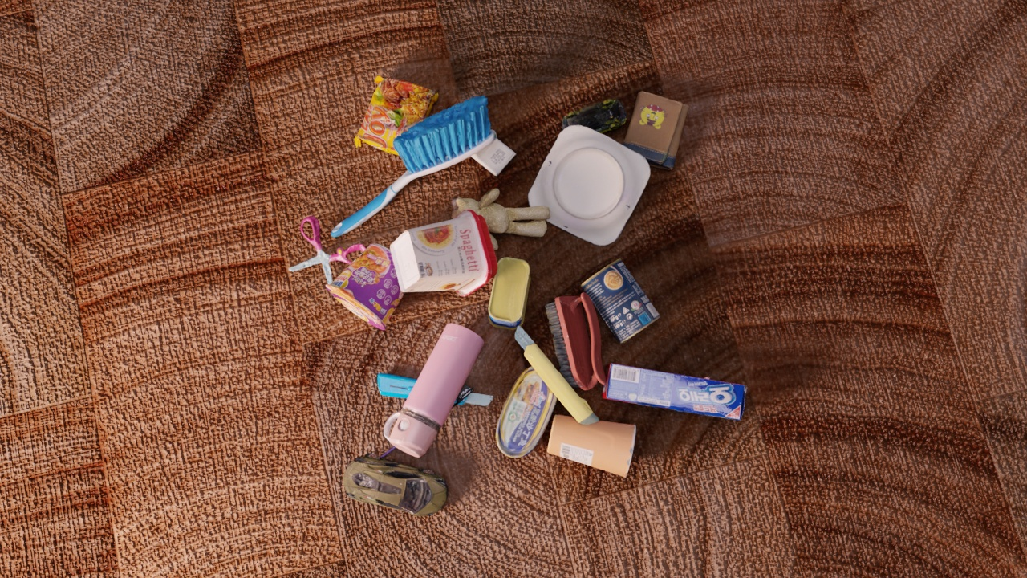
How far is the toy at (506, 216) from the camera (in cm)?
116.2
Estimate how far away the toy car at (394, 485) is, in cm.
110.4
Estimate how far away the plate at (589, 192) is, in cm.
116.6
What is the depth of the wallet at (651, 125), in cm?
119.7
